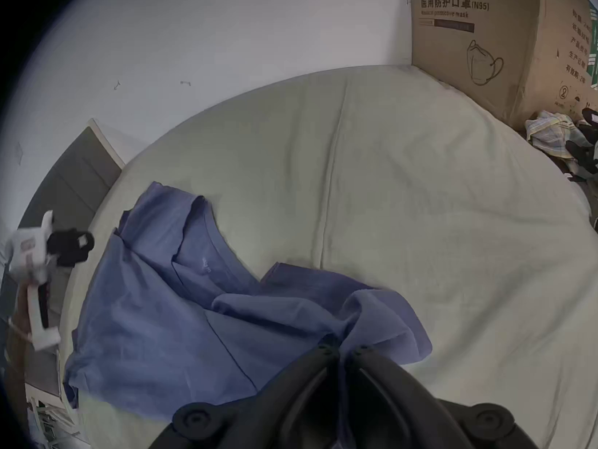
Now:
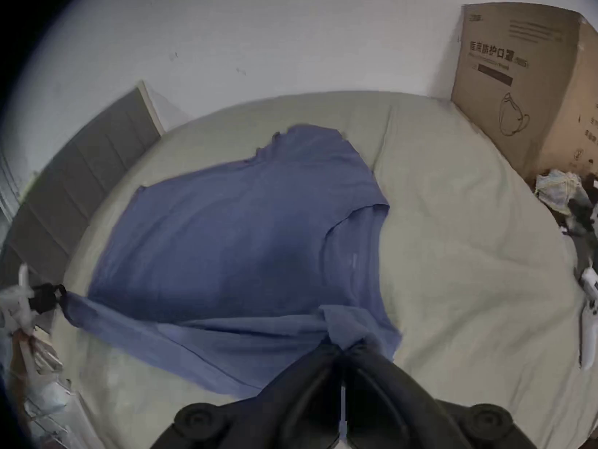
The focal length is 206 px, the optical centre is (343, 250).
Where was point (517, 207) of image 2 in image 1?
[512, 157]
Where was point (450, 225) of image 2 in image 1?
[440, 190]
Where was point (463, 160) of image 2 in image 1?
[439, 116]
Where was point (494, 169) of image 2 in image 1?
[476, 121]
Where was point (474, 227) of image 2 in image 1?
[470, 188]
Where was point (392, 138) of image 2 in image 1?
[352, 109]
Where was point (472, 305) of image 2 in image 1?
[490, 289]
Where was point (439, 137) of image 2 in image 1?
[406, 99]
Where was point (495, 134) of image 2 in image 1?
[467, 87]
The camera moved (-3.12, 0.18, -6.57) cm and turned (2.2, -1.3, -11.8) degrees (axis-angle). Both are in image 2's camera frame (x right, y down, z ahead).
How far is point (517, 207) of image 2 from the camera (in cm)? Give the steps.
In image 1: (512, 157)
Lens distortion: too large to triangulate
Estimated depth ≈ 31.0 cm
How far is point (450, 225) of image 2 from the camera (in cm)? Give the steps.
In image 1: (440, 190)
Lens distortion: too large to triangulate
Estimated depth ≈ 28.4 cm
